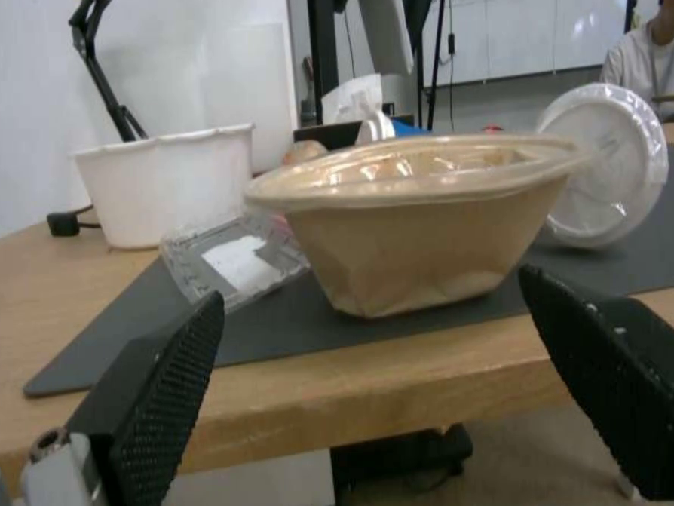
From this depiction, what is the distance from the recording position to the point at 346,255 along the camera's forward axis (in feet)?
0.599

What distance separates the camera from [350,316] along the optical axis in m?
0.220

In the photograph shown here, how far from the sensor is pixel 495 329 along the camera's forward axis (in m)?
0.188

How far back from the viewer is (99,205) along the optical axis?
0.412 m

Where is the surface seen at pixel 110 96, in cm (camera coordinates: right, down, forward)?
(-39.0, -20.2, 63.1)

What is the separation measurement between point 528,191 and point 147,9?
0.774m

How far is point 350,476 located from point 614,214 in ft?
3.134

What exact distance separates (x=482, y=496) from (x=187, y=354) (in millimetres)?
1133

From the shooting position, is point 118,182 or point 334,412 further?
point 118,182

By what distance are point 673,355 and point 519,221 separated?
123mm

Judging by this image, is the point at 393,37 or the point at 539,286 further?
the point at 393,37

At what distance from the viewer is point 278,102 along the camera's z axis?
2.359 ft

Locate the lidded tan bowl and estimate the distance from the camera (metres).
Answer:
(421,218), 0.169 metres

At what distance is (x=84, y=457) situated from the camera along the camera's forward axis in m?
0.066

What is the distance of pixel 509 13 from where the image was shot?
243.2cm

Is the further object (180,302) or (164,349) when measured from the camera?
(180,302)

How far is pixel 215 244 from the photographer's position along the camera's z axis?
1.225 feet

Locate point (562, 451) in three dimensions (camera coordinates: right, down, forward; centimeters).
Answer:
(69.7, 45.9, 110.7)
